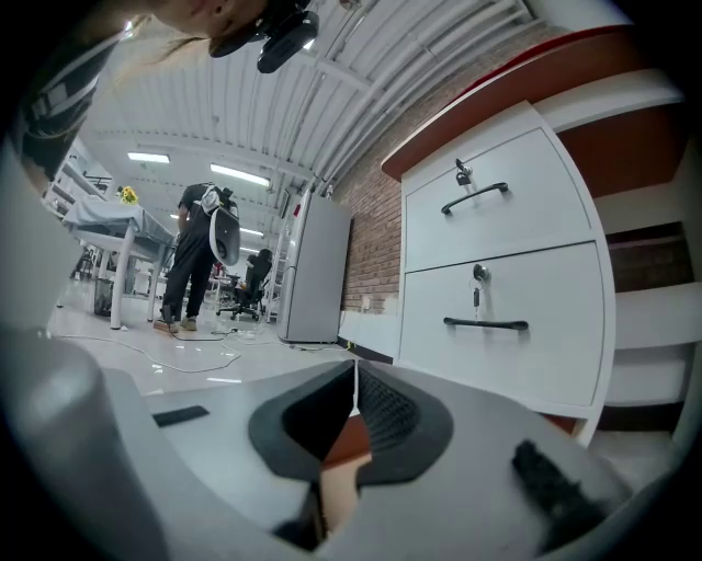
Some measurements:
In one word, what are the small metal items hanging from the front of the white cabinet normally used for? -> Locking
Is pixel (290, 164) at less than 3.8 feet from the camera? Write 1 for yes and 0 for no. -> 0
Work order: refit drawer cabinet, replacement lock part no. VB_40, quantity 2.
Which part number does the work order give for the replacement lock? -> VB_40
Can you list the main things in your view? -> Drawers, keys, a table, yellow flowers, people, an office chair, a tall grey appliance, ceiling lights
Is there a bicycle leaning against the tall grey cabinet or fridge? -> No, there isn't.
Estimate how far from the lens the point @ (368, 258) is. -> about 4.9 feet
